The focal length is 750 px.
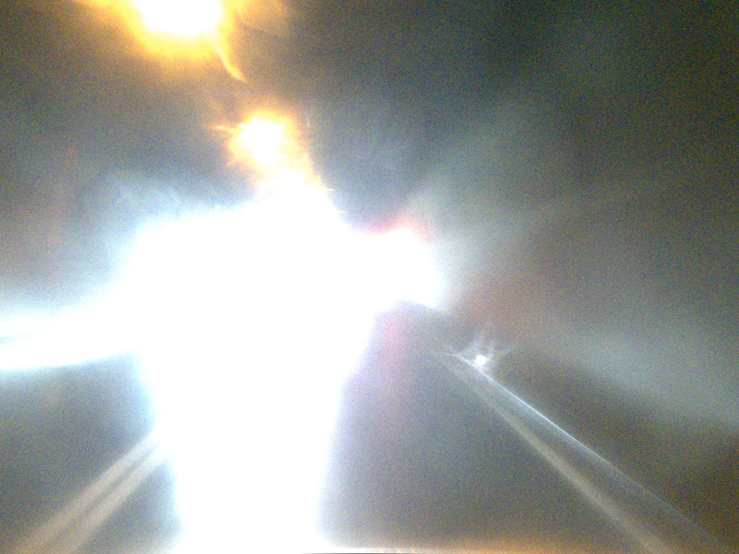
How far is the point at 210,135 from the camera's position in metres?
20.3

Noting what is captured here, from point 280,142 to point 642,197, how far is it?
13.7 metres

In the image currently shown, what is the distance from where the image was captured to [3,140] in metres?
14.4

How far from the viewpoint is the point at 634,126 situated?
9.04m

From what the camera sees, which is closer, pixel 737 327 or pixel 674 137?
pixel 737 327

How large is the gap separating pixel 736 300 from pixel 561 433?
1.94 m

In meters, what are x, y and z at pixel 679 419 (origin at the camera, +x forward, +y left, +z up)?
(7.01, -2.89, -1.27)

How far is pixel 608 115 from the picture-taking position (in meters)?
9.55

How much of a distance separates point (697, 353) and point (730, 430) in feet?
3.69

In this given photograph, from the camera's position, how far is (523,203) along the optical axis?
48.4 ft

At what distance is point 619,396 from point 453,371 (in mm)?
3758

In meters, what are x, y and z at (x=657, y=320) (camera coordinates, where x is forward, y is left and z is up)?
(8.33, -3.20, -0.46)

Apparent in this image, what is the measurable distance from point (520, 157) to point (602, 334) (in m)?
4.75

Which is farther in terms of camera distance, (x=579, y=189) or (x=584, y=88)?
(x=579, y=189)

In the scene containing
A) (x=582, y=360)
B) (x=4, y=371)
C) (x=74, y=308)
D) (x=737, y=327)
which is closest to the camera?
(x=737, y=327)

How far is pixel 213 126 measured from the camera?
20247 millimetres

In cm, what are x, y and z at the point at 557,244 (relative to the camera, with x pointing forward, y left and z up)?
(1241, -312, 51)

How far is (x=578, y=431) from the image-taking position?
22.9ft

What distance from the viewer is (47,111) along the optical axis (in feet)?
51.0

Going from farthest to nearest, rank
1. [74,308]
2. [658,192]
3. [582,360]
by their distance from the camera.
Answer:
1. [74,308]
2. [582,360]
3. [658,192]

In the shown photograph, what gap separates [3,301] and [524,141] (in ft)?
34.8

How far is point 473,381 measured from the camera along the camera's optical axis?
34.9 ft

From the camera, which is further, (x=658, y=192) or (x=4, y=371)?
(x=4, y=371)
